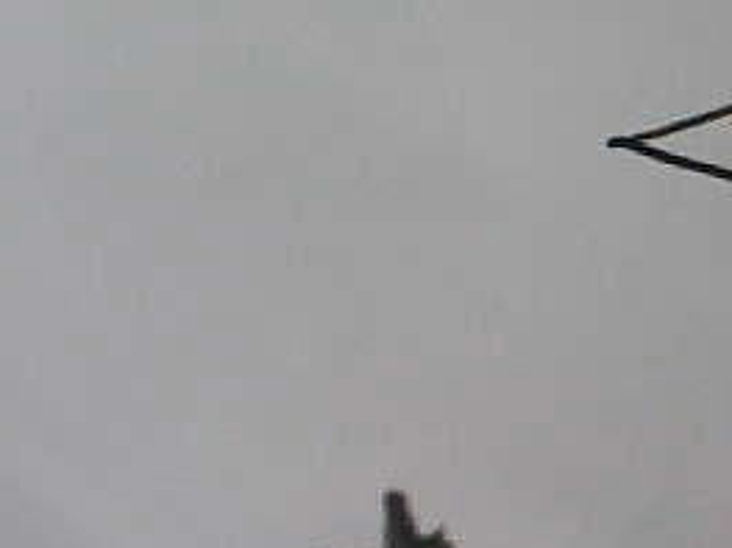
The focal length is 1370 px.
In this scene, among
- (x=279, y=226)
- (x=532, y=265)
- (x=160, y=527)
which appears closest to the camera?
(x=532, y=265)

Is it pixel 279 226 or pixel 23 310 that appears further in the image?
pixel 23 310

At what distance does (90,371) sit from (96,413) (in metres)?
0.014

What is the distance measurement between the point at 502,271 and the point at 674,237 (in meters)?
0.051

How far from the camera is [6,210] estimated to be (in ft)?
1.594

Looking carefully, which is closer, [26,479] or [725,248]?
[725,248]

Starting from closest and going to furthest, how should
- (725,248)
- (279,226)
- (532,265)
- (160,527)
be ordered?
(725,248)
(532,265)
(279,226)
(160,527)

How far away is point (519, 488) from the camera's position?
394 mm

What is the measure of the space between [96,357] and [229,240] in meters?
0.069

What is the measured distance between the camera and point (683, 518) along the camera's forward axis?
370 millimetres

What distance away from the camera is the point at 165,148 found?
0.450m

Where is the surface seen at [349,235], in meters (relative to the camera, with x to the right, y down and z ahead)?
(-0.005, -0.012, 0.418)

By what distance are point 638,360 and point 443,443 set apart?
6.5 cm

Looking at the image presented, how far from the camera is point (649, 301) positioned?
37.3 cm

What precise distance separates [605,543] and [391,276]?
0.326 feet

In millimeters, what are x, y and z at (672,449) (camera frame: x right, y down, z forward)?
(83, 47, 371)

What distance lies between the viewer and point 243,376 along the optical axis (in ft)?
1.439

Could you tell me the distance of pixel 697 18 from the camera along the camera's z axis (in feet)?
1.191

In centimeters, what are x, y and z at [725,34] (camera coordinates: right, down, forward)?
(9.4, -6.3, 36.0)

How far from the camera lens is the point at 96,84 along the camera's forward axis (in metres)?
0.464

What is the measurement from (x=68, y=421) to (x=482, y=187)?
17.6 centimetres

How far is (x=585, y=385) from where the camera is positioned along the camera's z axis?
0.383 m

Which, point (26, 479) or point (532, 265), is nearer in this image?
point (532, 265)
